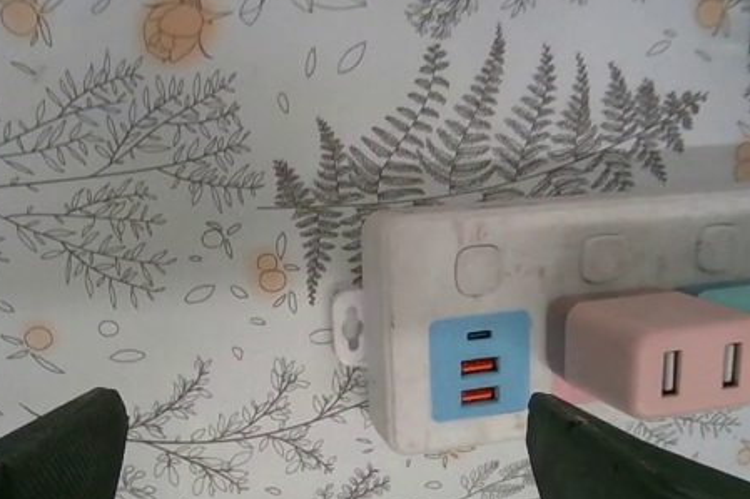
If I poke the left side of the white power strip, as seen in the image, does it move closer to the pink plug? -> yes
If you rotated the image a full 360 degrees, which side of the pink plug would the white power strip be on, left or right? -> left
